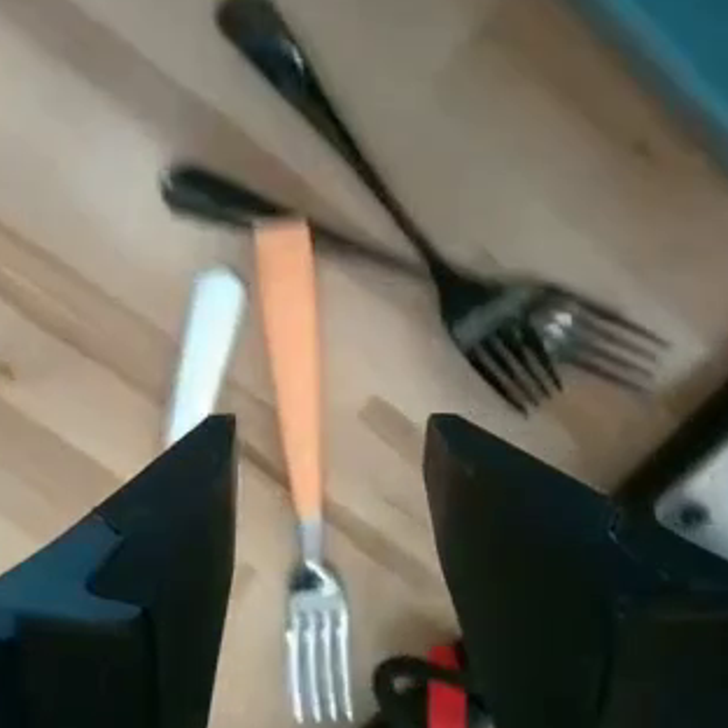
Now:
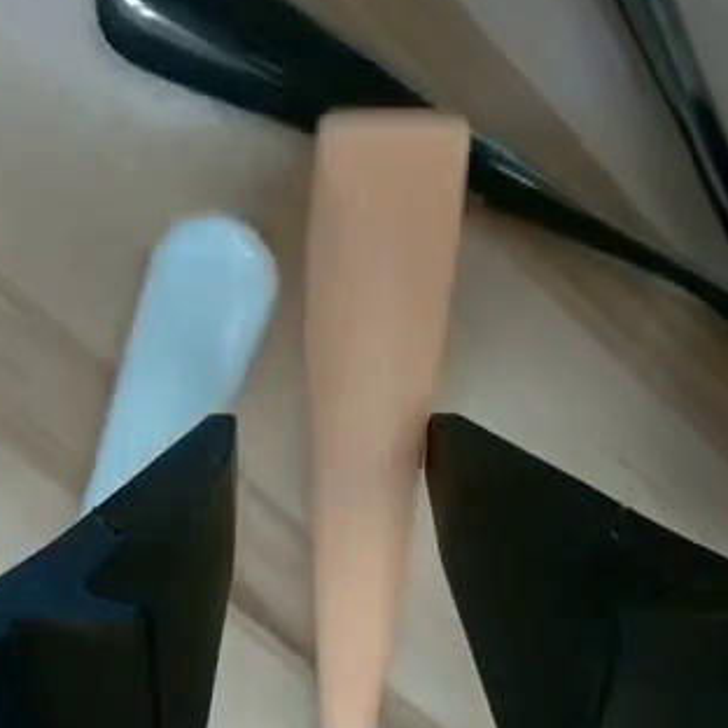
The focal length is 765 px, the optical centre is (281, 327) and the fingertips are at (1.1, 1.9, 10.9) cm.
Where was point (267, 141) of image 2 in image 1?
[235, 234]
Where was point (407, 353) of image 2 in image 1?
[303, 326]
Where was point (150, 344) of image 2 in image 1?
[195, 331]
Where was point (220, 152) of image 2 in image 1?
[217, 243]
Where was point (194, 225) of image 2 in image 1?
[210, 274]
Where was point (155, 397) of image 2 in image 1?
[199, 356]
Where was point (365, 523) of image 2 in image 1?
[305, 415]
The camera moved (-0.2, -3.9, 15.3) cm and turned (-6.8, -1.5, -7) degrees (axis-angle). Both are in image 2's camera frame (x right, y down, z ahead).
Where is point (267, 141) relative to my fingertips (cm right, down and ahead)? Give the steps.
Same point in image 1: (235, 234)
Lens distortion: small
Without the rotation = (235, 234) rotated by (6.8, 1.5, 7) degrees = (272, 137)
Parallax in x = 272 - 267 = 5 px, too small to triangulate
Estimated depth ≈ 10.5 cm
Right of the camera = (x - centre x) · depth / focal length = (267 - 281) · 10.5 / 765 = -0.2 cm
Down from the camera = (y - centre y) · depth / focal length = (141 - 327) · 10.5 / 765 = -2.6 cm
From the fingertips = (right, down, depth) - fingertips = (-0.2, -2.6, 10.5) - (1.1, 1.9, 10.9) = (-1.3, -4.5, -0.4) cm
Between the fingers? no
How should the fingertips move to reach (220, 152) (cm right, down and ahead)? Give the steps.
Same point in image 1: (217, 243)
Lens distortion: small, but the parallax is too slight for a reliable depth
Estimated depth ≈ 10.6 cm
Right of the camera = (x - centre x) · depth / focal length = (220 - 281) · 10.6 / 765 = -0.8 cm
Down from the camera = (y - centre y) · depth / focal length = (152 - 327) · 10.6 / 765 = -2.4 cm
From the fingertips = (right, down, depth) - fingertips = (-0.8, -2.4, 10.6) - (1.1, 1.9, 10.9) = (-1.9, -4.3, -0.3) cm
Between the fingers? no
